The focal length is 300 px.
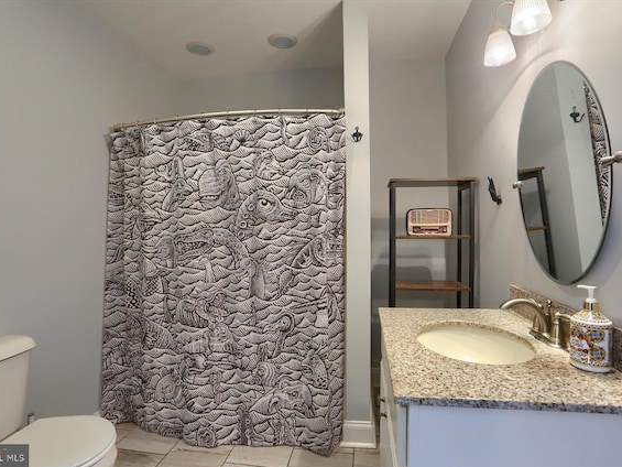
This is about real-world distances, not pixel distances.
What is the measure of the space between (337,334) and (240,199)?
94 cm

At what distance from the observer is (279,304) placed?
67.2 inches

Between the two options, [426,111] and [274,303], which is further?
[426,111]

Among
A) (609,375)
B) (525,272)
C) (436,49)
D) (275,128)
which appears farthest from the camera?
(436,49)

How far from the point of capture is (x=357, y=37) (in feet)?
5.86

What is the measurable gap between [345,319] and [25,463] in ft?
4.76

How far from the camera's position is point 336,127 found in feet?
5.61

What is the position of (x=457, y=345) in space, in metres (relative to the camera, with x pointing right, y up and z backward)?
(0.55, -0.42, -1.14)

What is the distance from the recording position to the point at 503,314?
1.29 m

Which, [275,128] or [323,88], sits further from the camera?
[323,88]

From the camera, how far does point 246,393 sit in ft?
5.64

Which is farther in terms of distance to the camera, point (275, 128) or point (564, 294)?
point (275, 128)

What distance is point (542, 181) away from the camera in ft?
3.83

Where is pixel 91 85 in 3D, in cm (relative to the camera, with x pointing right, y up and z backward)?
(-137, 93, -186)

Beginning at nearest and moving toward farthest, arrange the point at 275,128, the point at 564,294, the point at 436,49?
1. the point at 564,294
2. the point at 275,128
3. the point at 436,49

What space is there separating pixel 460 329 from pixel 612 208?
1.95 feet

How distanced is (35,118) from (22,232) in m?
0.60

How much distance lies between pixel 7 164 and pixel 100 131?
61cm

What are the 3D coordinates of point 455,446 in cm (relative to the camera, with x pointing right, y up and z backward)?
(31, -46, -65)

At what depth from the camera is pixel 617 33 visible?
84cm

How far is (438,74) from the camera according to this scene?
2505mm

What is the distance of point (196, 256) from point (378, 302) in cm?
149

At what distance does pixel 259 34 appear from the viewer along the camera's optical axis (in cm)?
214
